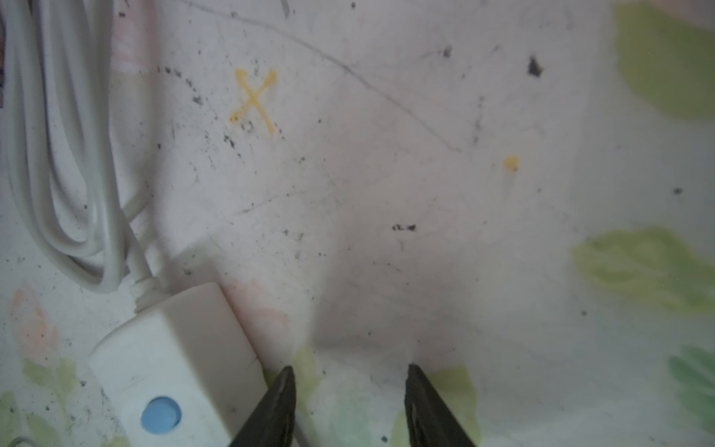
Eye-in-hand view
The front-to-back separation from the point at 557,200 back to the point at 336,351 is three centimetres.
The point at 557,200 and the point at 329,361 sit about ten centimetres from each other.
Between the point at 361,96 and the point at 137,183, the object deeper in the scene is the point at 137,183.
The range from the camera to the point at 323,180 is ten centimetres.
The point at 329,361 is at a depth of eleven centimetres.
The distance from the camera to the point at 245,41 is ten centimetres.
